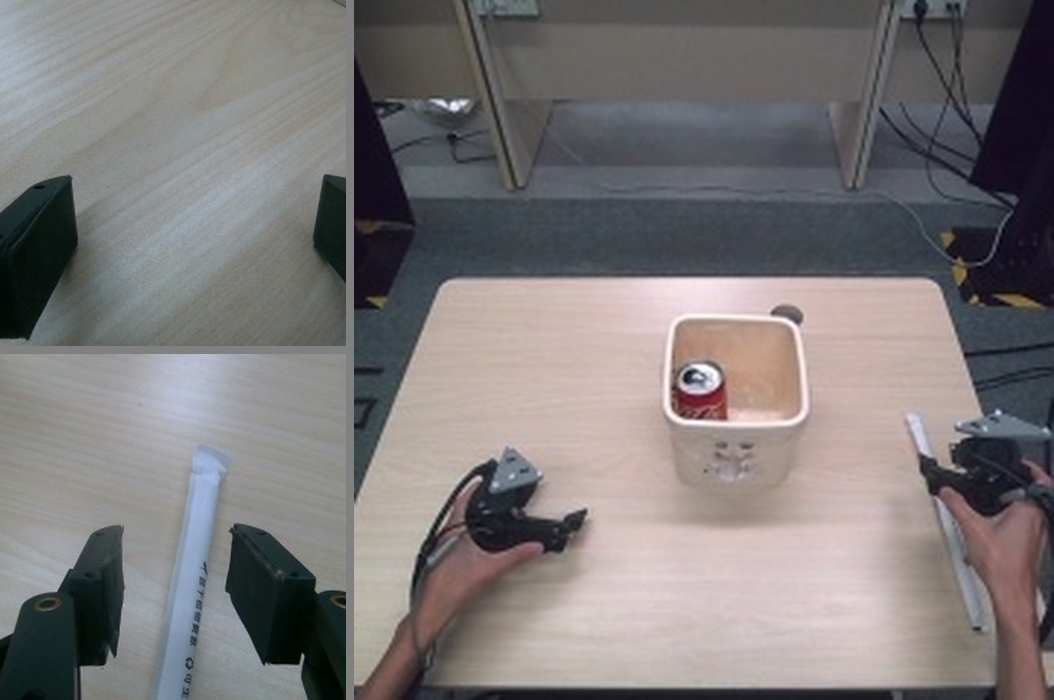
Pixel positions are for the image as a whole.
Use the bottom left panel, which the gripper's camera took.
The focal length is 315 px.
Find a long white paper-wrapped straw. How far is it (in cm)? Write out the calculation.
Location: (197, 563)
Edge pixels: (174, 571), (206, 577)
Apparent size = sqrt((206 - 174)^2 + (577 - 571)^2) = 33 px
True size ≈ 1.6 cm
Distance from the camera = focal length * true size / apparent size = 315 * 1.6 / 33 = 15.3 cm
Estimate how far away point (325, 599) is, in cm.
6.7
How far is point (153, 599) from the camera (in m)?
0.160
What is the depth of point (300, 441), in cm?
21.8
